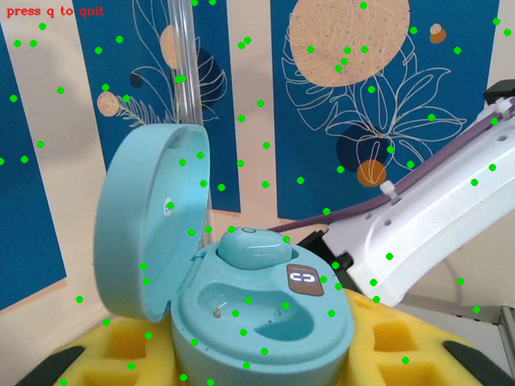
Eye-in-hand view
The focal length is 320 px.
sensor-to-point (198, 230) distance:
10 cm
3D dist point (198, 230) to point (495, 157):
21 cm
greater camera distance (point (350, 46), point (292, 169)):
point (292, 169)
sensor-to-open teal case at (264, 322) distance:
7 cm
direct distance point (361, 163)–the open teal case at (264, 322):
67 cm
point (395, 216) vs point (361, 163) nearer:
point (395, 216)
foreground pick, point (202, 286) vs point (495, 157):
point (202, 286)
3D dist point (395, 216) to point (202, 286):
18 cm
